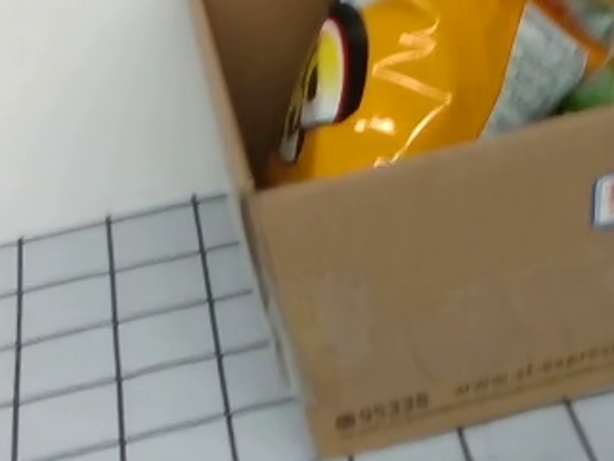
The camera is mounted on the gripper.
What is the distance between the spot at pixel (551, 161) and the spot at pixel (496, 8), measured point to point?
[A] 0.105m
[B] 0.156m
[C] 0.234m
[A] 0.105m
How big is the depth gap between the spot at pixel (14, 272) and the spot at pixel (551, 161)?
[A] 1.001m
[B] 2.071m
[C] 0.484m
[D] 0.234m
[D] 0.234m
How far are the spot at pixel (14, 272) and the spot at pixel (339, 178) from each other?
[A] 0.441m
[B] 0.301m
[B] 0.301m
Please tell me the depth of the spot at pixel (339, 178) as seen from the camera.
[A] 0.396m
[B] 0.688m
[A] 0.396m
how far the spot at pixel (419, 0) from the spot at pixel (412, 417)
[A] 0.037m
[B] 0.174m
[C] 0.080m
[B] 0.174m
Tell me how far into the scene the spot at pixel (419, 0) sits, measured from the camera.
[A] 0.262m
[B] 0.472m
[B] 0.472m
